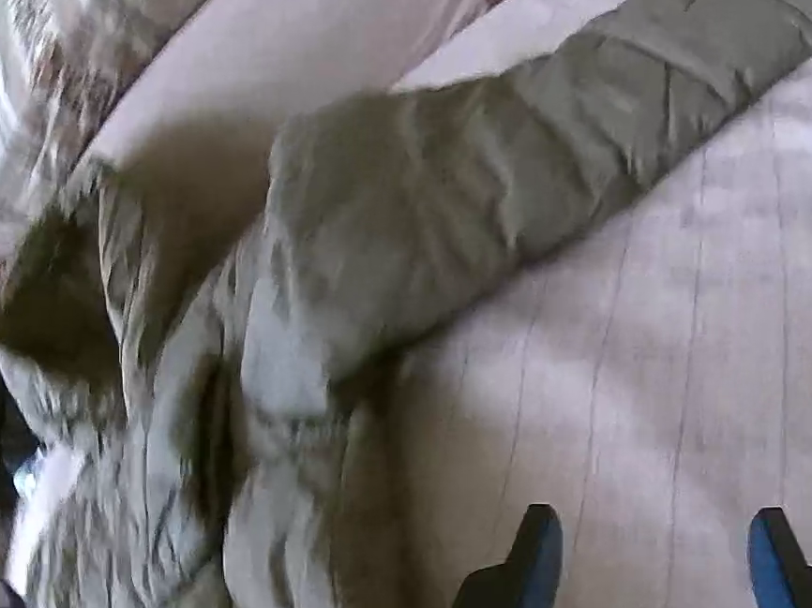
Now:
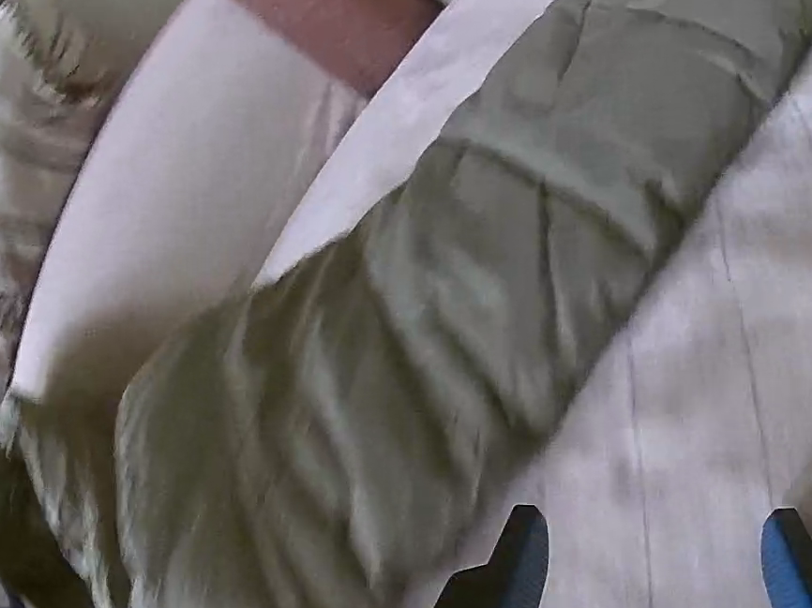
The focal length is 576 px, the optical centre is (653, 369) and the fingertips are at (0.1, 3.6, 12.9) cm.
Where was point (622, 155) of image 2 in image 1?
[724, 54]
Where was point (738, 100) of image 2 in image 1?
[797, 43]
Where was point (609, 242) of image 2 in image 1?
[709, 95]
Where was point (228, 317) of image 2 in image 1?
[394, 99]
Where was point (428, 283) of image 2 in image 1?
[579, 97]
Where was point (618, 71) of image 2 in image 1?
[726, 12]
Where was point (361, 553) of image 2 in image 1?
[502, 224]
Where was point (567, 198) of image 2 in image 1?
[683, 71]
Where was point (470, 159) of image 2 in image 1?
[609, 45]
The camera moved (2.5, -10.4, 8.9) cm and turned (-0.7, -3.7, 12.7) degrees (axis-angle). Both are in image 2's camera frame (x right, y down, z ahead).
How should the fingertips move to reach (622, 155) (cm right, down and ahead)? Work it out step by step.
In image 1: (724, 54)
Lens distortion: too large to triangulate
Depth by eye ≈ 17.2 cm
Right of the camera ≈ -1.0 cm
Down from the camera ≈ -6.7 cm
From the fingertips = (right, down, depth) − fingertips = (-1.0, -6.7, 17.2) − (0.1, 3.6, 12.9) = (-1.1, -10.3, 4.3) cm
Between the fingers? no
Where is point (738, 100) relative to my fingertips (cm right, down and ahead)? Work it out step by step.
In image 1: (797, 43)
Lens distortion: too large to triangulate
Depth by eye ≈ 16.8 cm
Right of the camera ≈ 2.7 cm
Down from the camera ≈ -8.6 cm
From the fingertips = (right, down, depth) − fingertips = (2.7, -8.6, 16.8) − (0.1, 3.6, 12.9) = (2.6, -12.2, 3.9) cm
Between the fingers? no
